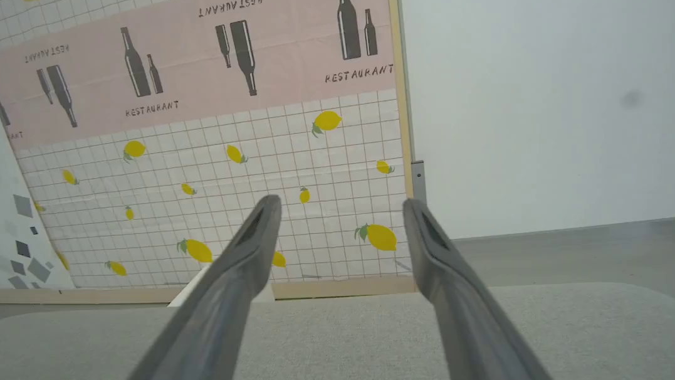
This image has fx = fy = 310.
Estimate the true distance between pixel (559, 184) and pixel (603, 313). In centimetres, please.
Approximately 77.8 centimetres.
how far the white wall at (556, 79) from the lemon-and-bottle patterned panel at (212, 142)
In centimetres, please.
Looks like 102.0 centimetres.
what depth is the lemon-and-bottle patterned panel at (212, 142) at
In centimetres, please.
88.1 centimetres or so.
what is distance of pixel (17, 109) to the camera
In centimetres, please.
About 91.6 centimetres from the camera.
